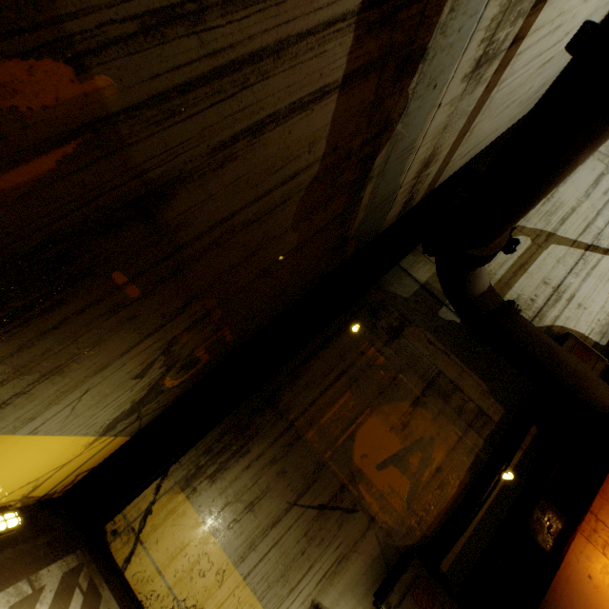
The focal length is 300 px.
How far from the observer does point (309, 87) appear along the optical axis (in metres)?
1.52

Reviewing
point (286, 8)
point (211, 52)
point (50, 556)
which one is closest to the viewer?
point (211, 52)

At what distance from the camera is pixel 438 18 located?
1867mm

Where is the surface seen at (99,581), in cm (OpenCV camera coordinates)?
(-179, 242, 266)

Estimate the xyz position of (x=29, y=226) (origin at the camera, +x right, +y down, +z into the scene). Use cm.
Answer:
(-96, -27, 107)

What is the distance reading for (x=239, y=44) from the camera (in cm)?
113

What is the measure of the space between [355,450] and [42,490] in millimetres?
3017

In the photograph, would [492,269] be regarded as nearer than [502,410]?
No

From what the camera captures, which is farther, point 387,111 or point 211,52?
point 387,111

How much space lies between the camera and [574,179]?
5.68m

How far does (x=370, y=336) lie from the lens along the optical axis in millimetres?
4148

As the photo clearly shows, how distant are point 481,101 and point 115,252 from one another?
4252mm

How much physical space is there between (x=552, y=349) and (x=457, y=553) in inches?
95.5

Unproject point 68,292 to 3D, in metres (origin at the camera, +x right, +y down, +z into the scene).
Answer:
(-1.07, -0.05, 1.38)

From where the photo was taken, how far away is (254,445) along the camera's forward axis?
3510mm

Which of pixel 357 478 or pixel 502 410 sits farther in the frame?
pixel 502 410

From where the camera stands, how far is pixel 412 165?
344 centimetres

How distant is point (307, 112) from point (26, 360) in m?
1.90

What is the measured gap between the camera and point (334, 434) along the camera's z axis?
362 centimetres

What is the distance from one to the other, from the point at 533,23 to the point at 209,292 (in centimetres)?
405

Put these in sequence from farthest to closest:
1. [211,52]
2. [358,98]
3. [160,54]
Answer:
[358,98], [211,52], [160,54]

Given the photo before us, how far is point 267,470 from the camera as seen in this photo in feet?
11.2

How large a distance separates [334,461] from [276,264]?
7.80ft
